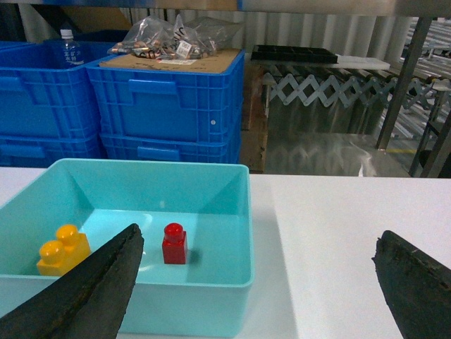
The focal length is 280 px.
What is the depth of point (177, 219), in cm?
49.0
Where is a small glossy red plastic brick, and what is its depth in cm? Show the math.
Position in the image: (174, 245)
Edge pixels: (162, 243), (186, 243)
Apparent size = 186 - 162 = 24 px
Actual size ≈ 3.2 cm
Distance = focal length · actual size / apparent size = 280 · 3.2 / 24 = 37.3 cm
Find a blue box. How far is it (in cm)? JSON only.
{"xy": [213, 206], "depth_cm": 49.6}
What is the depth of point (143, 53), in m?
0.759
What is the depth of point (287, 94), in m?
1.493
